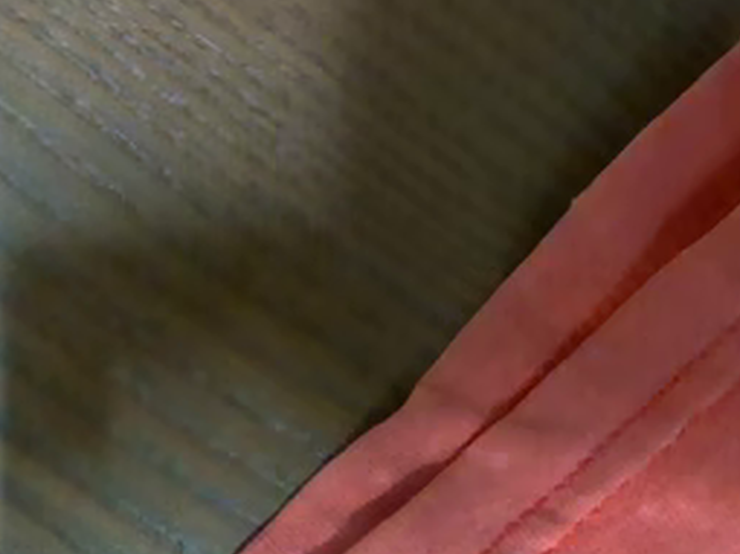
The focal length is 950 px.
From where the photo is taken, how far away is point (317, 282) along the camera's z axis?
0.427 ft

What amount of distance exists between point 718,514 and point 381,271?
65 mm

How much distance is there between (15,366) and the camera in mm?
123

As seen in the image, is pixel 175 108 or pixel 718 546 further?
pixel 718 546

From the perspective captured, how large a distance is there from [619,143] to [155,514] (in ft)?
0.28

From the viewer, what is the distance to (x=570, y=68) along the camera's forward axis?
135 mm

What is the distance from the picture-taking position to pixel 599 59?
5.34 inches

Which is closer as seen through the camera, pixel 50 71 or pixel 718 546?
pixel 50 71

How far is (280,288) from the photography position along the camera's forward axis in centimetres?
12.9

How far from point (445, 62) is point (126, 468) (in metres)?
0.07

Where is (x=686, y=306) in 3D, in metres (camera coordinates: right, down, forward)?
(0.046, 0.004, 0.138)

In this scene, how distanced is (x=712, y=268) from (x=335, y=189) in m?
0.06

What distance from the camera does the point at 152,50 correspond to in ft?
0.41

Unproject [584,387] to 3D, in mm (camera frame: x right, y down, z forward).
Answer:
(31, 16, 138)

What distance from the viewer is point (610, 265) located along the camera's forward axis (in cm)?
13.7

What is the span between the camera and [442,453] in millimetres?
135

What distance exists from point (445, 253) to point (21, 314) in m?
0.06

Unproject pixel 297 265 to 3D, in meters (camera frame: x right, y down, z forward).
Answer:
(-0.010, -0.002, 0.129)

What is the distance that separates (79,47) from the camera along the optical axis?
0.12 m
